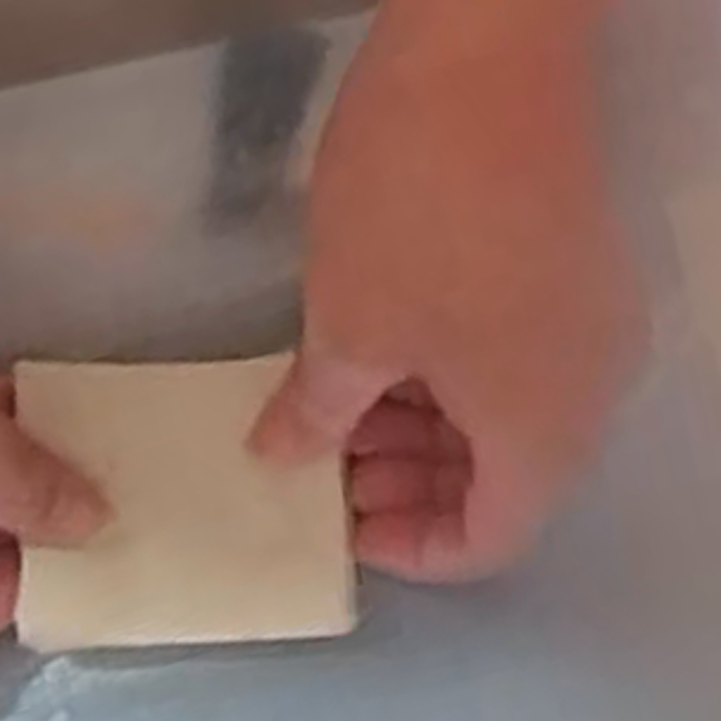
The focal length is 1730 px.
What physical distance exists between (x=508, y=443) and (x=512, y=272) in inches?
1.94

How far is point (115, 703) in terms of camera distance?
480 mm

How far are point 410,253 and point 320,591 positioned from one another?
0.133 meters

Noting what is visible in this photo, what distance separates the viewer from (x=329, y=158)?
1.242 feet

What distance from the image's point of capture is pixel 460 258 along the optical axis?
1.212 feet

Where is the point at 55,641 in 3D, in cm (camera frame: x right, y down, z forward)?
(-8.2, 7.6, 46.1)

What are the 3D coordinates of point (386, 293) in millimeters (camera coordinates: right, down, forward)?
(6, -14, 383)

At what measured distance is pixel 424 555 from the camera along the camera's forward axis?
45.4cm

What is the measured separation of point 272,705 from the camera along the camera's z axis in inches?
19.00

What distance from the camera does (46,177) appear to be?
674mm

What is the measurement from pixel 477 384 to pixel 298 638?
125 mm

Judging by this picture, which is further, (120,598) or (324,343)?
(120,598)

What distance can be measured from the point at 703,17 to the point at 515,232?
0.576ft

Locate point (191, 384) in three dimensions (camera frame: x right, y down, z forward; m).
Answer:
(-0.047, 0.007, 0.481)

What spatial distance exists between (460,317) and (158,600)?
14.0cm

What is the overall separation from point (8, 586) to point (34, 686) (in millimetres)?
39

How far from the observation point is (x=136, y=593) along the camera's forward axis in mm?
469

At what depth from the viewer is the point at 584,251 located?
38.6 centimetres

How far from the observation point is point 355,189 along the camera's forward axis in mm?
374
